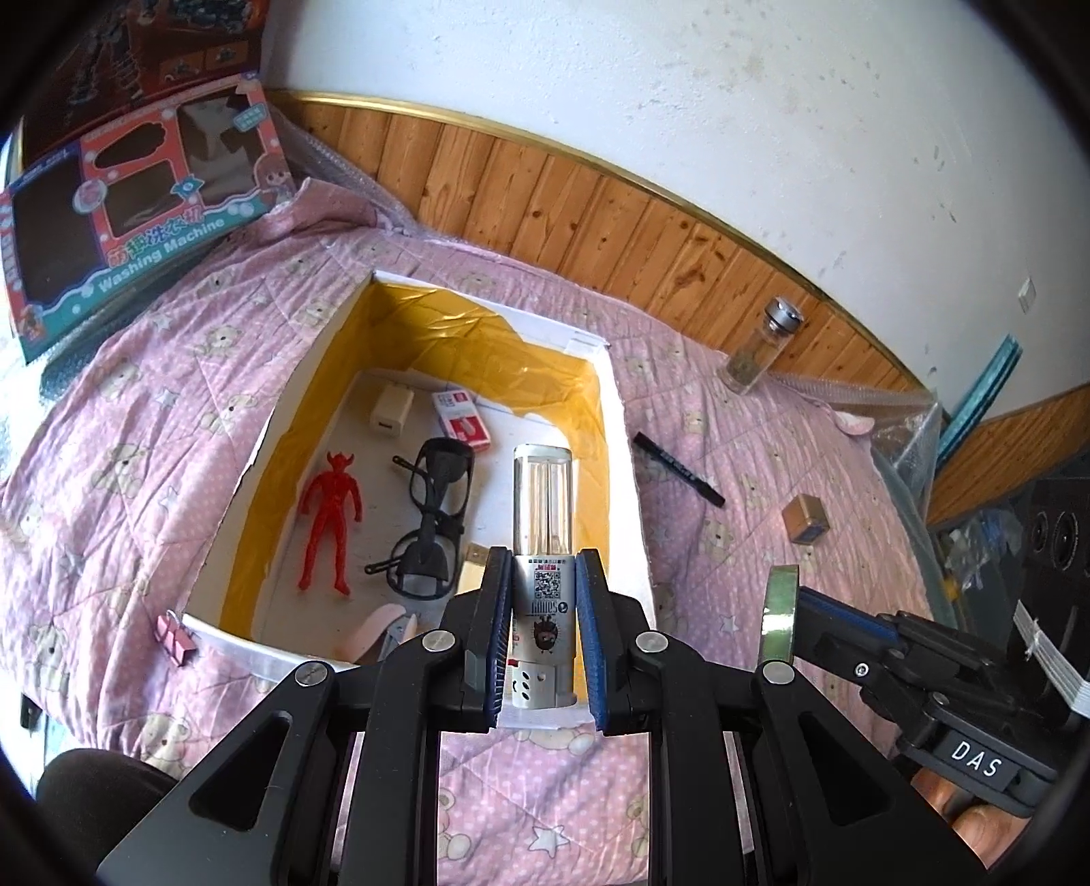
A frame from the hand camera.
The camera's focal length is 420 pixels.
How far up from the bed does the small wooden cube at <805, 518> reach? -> ~4.5 centimetres
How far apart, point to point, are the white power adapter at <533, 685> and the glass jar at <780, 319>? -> ~68.6 centimetres
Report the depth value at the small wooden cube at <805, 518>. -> ~46.5 centimetres
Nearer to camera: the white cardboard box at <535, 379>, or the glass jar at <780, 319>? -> The white cardboard box
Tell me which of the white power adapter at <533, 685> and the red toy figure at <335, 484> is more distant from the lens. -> The red toy figure
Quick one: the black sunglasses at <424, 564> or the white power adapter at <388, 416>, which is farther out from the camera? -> The white power adapter
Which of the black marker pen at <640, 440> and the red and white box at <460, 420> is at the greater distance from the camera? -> The black marker pen
